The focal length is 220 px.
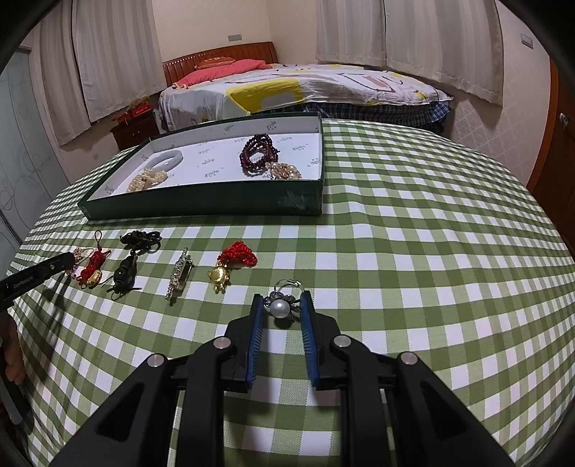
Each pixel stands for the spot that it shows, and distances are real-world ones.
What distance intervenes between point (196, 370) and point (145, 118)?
7.554ft

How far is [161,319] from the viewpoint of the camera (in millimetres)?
130

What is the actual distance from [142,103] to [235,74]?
3.062ft

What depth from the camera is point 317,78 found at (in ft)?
1.74

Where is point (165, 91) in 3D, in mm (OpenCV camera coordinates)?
(-1133, -1539, 1549)

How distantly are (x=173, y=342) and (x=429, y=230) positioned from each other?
21.3cm

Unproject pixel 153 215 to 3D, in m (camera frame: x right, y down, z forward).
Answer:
(-0.137, -0.034, 0.208)

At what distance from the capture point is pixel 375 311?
12.0 centimetres

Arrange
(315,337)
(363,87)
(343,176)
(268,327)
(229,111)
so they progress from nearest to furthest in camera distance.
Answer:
(315,337) < (268,327) < (343,176) < (229,111) < (363,87)

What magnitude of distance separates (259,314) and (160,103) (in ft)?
8.07

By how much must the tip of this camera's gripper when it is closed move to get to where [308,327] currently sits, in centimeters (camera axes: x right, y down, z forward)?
(1.1, -0.1, -3.6)

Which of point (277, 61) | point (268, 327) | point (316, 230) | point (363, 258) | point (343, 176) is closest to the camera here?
point (268, 327)

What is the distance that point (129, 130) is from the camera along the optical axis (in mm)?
1504

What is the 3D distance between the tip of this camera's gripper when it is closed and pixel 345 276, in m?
0.05

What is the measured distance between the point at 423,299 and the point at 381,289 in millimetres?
31

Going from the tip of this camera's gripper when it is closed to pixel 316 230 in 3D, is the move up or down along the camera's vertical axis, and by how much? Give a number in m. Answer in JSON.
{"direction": "up", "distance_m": 0.050}

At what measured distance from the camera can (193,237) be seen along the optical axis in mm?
180

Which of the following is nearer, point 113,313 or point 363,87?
point 113,313

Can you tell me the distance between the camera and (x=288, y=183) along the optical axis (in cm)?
15.9

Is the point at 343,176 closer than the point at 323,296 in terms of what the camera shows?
No

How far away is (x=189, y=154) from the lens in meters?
0.31

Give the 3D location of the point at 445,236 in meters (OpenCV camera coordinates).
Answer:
(0.142, -0.009, 0.151)

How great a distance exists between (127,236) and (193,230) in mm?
73

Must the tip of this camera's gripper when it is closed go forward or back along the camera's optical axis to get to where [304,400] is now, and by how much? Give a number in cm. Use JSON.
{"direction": "back", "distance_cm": 3.7}

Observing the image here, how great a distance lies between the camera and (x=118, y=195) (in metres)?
0.19

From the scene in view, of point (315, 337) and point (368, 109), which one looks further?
point (368, 109)

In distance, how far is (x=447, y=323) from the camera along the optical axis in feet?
0.34
